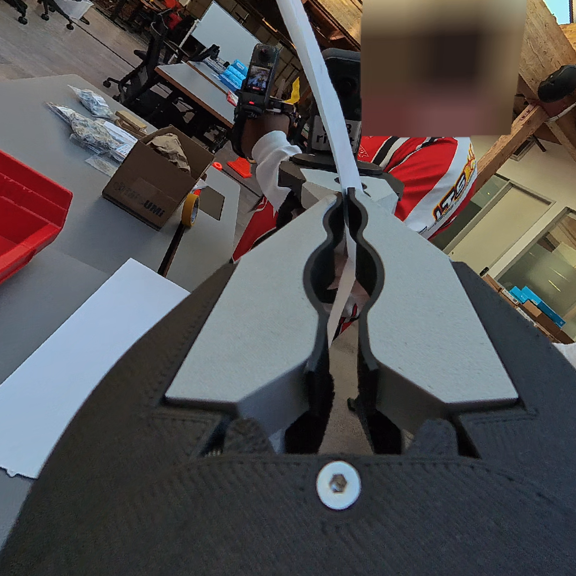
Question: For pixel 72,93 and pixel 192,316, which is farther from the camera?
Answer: Out of pixel 72,93 and pixel 192,316, the one further from the camera is pixel 72,93.

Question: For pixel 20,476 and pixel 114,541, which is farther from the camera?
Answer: Out of pixel 20,476 and pixel 114,541, the one further from the camera is pixel 20,476.

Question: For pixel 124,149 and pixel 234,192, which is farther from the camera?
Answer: Out of pixel 124,149 and pixel 234,192, the one further from the camera is pixel 234,192.

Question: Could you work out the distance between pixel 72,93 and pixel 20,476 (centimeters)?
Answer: The distance from pixel 72,93 to pixel 20,476 is 135.7 cm.

